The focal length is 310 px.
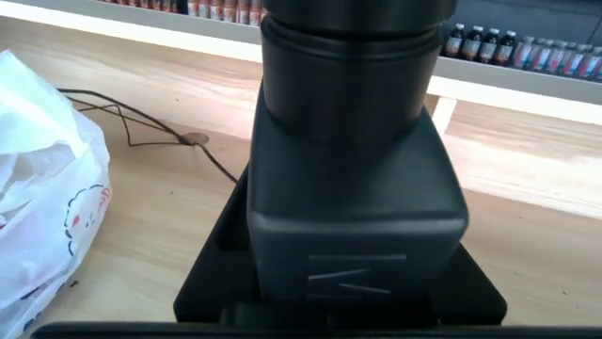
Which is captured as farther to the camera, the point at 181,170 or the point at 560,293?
the point at 181,170

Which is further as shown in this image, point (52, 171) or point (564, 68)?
point (564, 68)

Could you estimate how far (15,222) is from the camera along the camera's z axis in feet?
0.779

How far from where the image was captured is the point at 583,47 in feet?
4.730

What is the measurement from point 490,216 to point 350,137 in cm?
42.4

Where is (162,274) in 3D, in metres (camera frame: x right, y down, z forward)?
(-0.128, 0.096, 0.282)

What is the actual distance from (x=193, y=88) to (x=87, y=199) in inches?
10.13

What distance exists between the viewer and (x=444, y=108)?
33.5 cm

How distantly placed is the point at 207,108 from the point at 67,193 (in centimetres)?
26.9

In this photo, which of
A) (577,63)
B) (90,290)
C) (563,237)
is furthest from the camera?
(577,63)

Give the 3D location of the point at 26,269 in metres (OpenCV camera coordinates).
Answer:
(-0.211, 0.077, 0.234)

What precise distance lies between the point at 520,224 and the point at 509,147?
101mm

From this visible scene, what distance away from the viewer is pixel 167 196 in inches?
14.73

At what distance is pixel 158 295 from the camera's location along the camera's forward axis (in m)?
0.263

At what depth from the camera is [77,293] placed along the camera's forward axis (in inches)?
10.09

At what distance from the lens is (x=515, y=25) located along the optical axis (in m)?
1.640

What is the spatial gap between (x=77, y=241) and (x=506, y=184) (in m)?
0.507

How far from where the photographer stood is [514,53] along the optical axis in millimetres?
1500

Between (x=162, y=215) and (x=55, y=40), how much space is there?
0.353m

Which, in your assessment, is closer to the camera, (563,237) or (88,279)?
(88,279)

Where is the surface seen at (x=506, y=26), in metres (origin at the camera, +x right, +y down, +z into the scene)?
(1.113, -0.775, 1.654)

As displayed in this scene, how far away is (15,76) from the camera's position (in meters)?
0.233

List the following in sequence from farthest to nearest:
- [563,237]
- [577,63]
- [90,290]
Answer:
[577,63]
[563,237]
[90,290]
